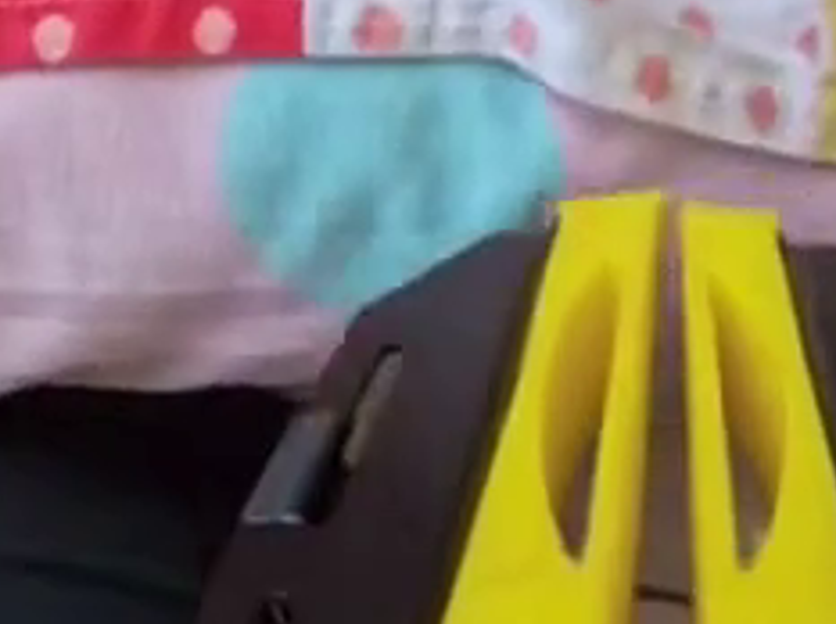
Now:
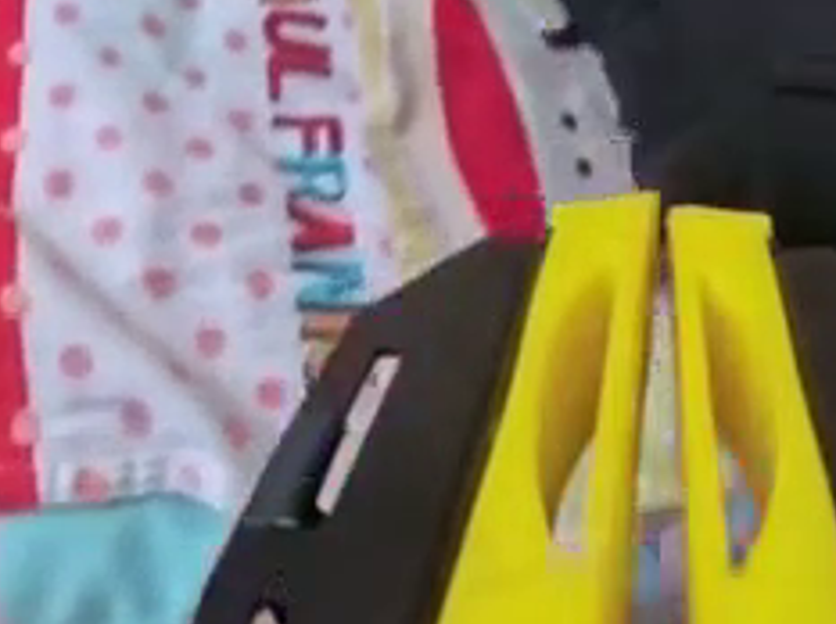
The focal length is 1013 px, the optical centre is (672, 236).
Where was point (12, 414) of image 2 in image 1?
out of view
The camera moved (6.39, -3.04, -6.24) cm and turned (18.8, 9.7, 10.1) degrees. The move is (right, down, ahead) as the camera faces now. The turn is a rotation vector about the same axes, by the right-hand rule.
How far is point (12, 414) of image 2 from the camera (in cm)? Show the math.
Match in image 1: out of view, so can't triangulate
Estimated depth ≈ 21.9 cm
